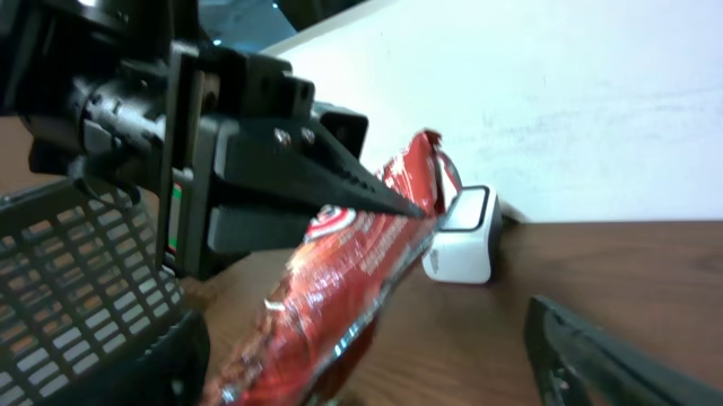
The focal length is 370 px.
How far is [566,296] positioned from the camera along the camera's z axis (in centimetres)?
39.2

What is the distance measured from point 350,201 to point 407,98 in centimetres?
46.6

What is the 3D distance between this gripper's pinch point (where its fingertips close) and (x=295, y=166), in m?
0.060

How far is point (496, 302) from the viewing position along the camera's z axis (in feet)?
1.362

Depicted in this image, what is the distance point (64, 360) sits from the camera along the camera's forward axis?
460mm

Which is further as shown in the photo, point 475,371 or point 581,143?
point 581,143

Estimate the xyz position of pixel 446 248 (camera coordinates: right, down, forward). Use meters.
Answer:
(0.108, 0.058, 0.449)

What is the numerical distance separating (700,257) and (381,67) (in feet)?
1.494

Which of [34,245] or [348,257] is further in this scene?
[34,245]

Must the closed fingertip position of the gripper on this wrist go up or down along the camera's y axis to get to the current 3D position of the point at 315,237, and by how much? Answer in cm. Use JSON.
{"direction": "up", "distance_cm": 2.3}

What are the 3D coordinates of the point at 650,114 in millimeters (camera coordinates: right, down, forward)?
(333, -99, 413)

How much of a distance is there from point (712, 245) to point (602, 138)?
16.0 cm

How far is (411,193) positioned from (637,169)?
0.434 m

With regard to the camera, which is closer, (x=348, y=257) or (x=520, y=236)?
(x=348, y=257)

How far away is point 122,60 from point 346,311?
6.48 inches

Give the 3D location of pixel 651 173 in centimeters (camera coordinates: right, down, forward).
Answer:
(35.3, -3.4, 43.8)

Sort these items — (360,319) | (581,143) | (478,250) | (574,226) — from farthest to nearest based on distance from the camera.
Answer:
(574,226) → (581,143) → (478,250) → (360,319)

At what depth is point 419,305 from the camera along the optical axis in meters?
0.452

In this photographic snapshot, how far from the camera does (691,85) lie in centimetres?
38.5

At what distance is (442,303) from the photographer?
44.1cm

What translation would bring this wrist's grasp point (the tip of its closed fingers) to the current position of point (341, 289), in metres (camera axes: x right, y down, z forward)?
(-0.004, -0.012, 0.001)

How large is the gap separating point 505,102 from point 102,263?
58.3 cm

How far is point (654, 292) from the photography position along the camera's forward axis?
1.176ft

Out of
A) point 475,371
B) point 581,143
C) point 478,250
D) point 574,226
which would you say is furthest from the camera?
point 574,226

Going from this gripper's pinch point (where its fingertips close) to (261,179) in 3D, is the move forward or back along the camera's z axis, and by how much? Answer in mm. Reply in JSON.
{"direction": "forward", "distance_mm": 33}

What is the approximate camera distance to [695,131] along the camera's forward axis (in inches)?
15.71

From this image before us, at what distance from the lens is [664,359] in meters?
0.295
